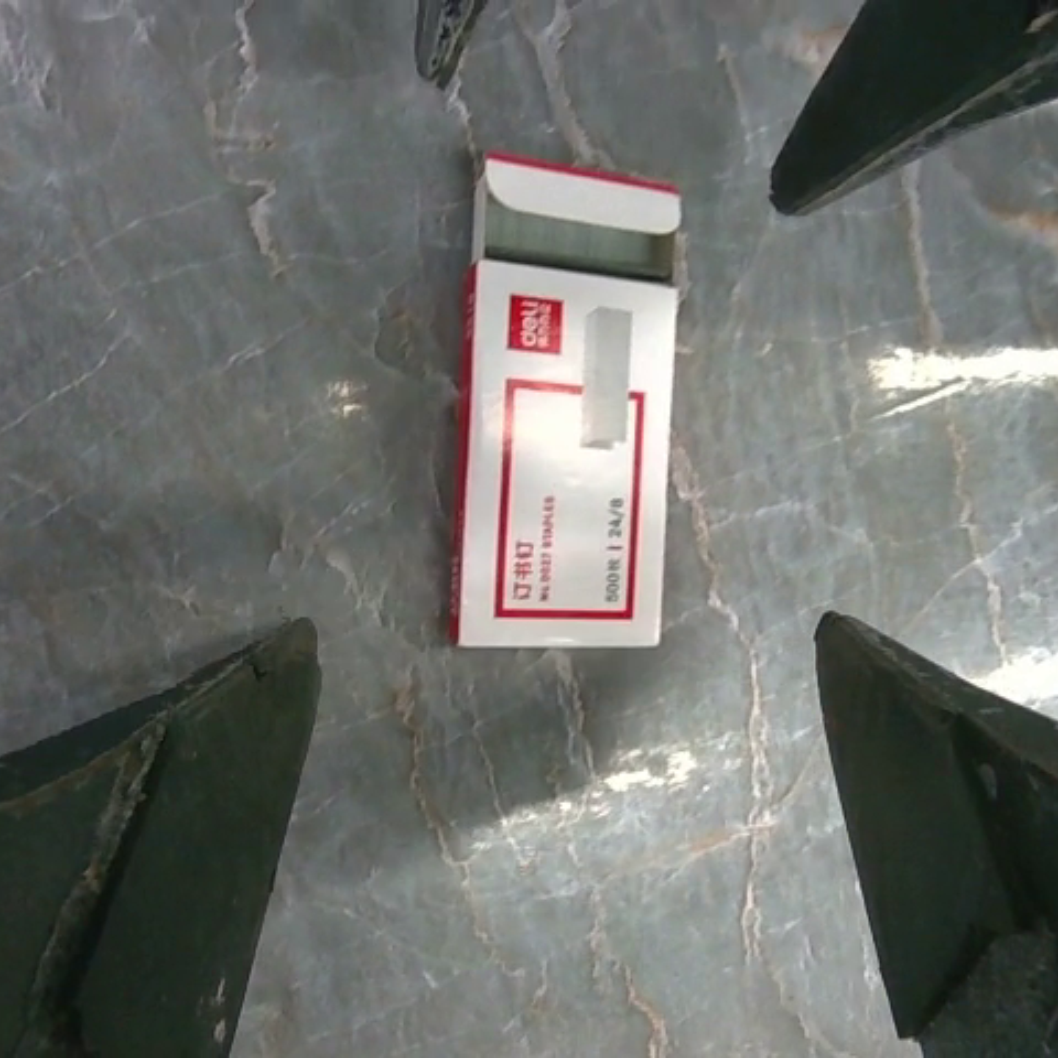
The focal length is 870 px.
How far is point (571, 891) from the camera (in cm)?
17.3
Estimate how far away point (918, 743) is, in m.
0.10
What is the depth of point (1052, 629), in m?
0.21
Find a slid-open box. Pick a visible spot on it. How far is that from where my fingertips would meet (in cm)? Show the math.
Where the fingertips would meet: at (564, 644), depth ~ 14.9 cm
Slid-open box: at (571, 296), depth ~ 15.8 cm
Forward = object depth - fingertip depth = 15.8 - 14.9 = 0.9 cm
Right of the fingertips ~ 0.1 cm
Down from the fingertips ~ -6.2 cm
Total distance = sqrt(forward**2 + right**2 + down**2) = sqrt(0.9**2 + 0.1**2 + (-6.2)**2) = 6.3 cm
